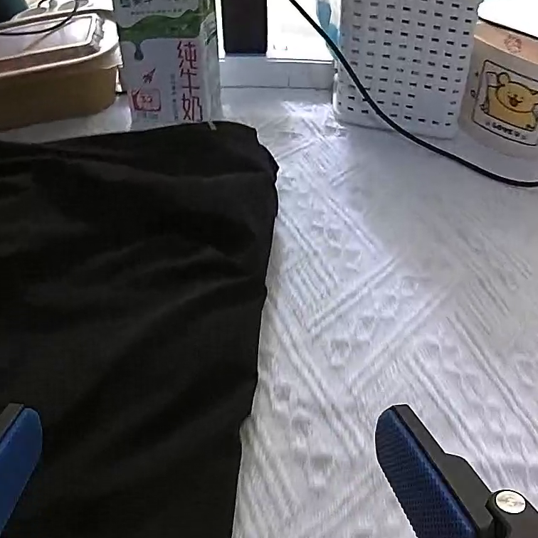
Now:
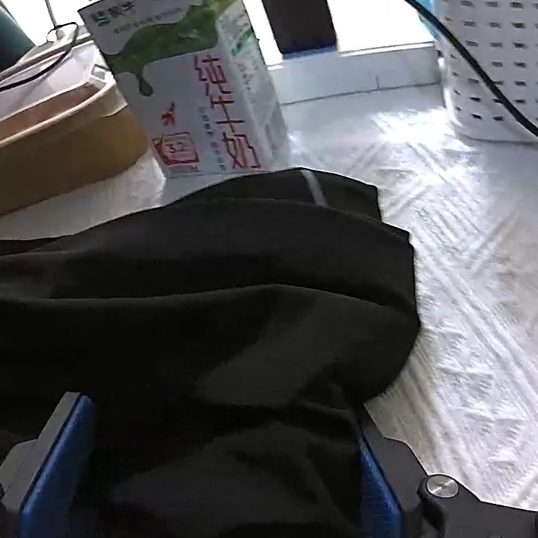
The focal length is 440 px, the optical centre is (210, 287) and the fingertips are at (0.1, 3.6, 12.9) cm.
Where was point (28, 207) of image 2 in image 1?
[13, 129]
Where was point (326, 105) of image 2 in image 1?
[250, 91]
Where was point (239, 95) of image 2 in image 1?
[202, 71]
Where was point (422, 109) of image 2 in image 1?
[316, 103]
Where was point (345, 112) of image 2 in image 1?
[263, 97]
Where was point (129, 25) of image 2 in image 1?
[143, 12]
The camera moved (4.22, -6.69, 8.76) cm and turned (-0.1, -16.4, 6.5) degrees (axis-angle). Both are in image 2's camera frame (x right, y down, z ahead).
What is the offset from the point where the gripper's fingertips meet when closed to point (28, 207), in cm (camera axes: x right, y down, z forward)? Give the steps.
Same point in image 1: (13, 129)
Lens distortion: too large to triangulate
Depth by eye ≈ 27.6 cm
Right of the camera ≈ -12.3 cm
Down from the camera ≈ -5.4 cm
Offset = (right, down, depth) - fingertips = (-12.3, -5.4, 27.6) - (0.1, 3.6, 12.9) = (-12.4, -9.0, 14.7) cm
Would the fingertips close on that exact spot? no
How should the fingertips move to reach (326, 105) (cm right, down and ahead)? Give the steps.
Same point in image 1: (250, 91)
Lens distortion: too large to triangulate
Depth by eye ≈ 22.8 cm
Right of the camera ≈ 6.6 cm
Down from the camera ≈ -10.3 cm
Offset = (right, down, depth) - fingertips = (6.6, -10.3, 22.8) - (0.1, 3.6, 12.9) = (6.5, -13.9, 9.9) cm
Would the fingertips close on that exact spot? no
